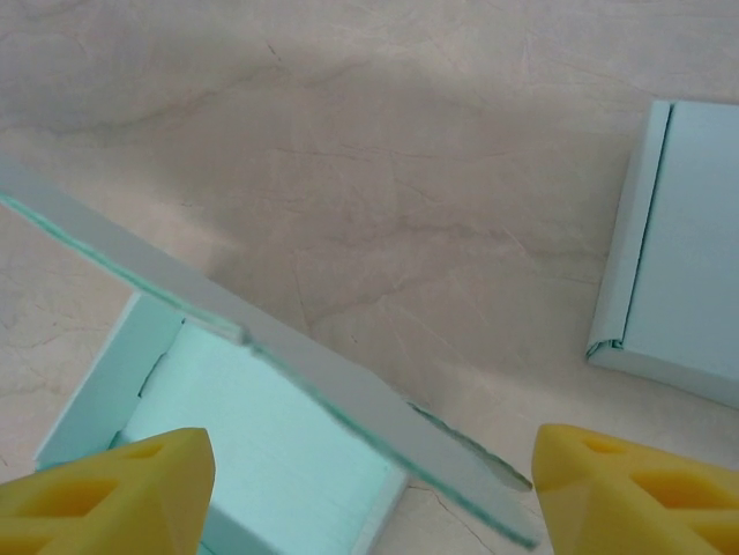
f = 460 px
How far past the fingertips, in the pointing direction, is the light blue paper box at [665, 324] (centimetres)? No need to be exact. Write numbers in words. six centimetres
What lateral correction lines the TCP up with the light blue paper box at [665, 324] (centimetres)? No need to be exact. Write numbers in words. right: ten centimetres
